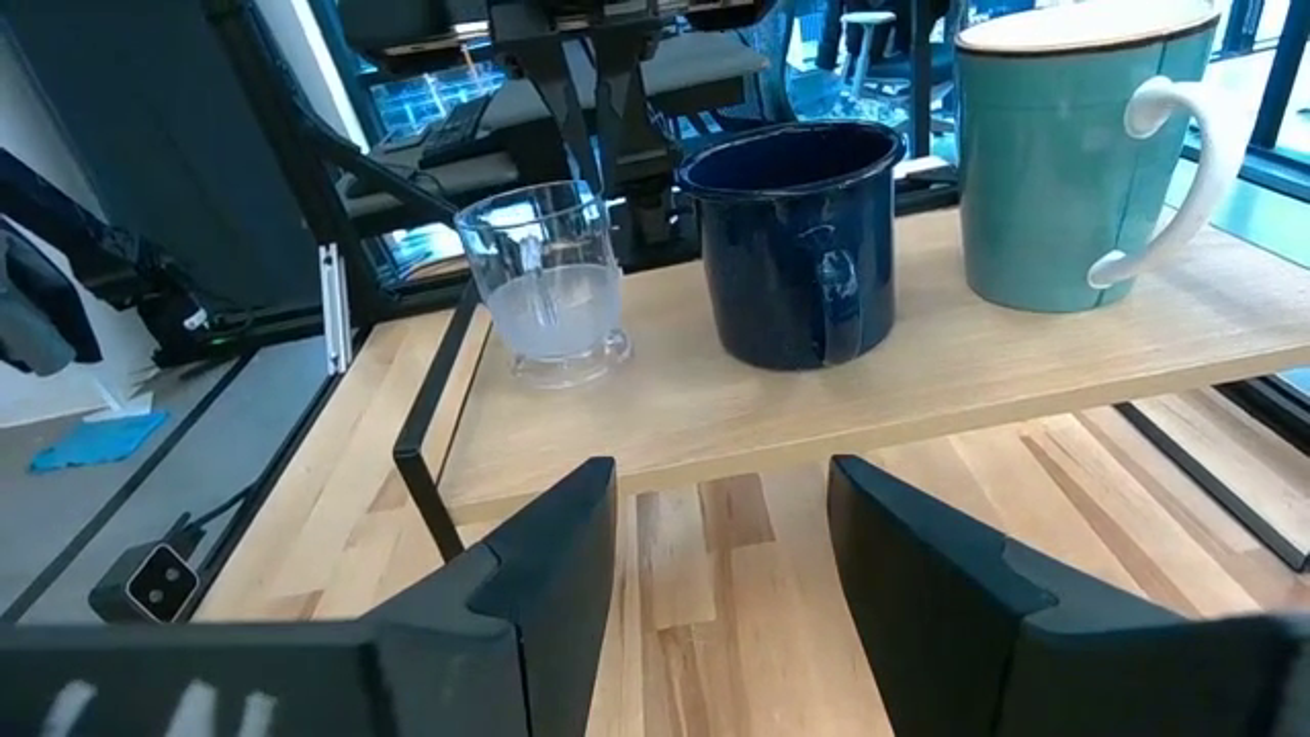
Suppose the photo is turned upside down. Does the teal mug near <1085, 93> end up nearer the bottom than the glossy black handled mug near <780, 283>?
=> yes
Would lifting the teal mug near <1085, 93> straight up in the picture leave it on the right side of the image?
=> yes
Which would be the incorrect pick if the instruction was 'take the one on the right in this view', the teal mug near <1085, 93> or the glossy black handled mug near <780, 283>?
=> the glossy black handled mug
